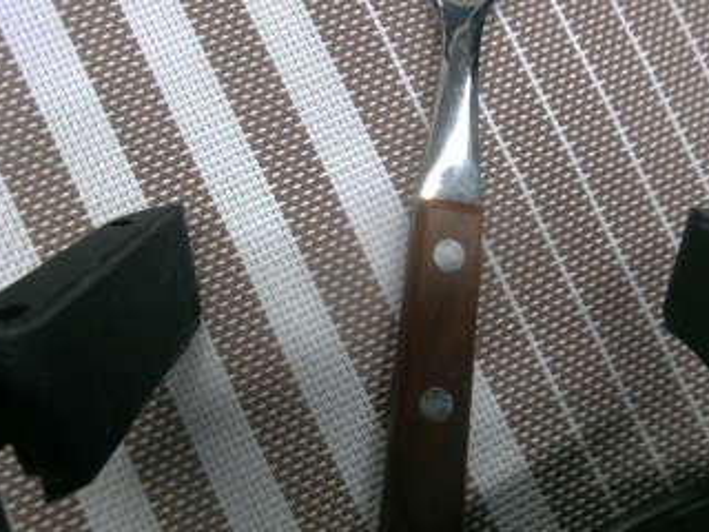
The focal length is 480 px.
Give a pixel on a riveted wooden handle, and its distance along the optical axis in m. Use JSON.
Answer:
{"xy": [433, 333], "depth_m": 0.077}

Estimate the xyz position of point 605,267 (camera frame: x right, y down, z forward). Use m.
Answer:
(0.052, 0.000, 0.095)

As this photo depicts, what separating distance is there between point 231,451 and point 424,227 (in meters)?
0.054

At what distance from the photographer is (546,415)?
0.093 m

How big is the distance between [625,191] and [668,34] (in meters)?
0.038

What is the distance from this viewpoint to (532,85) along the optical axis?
0.321ft

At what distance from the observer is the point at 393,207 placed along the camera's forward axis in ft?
0.312

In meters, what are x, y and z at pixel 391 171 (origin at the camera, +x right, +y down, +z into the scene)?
(0.007, -0.019, 0.096)

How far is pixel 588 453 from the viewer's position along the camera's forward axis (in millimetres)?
92

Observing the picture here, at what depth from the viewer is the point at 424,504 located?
0.247ft

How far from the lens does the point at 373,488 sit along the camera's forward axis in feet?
0.297

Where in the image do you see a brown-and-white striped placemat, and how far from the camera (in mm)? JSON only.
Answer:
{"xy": [264, 167], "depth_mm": 95}

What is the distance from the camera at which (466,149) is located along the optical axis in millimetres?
82

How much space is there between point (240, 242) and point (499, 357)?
5.5 cm

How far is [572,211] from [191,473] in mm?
90

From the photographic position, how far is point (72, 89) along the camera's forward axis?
0.313ft
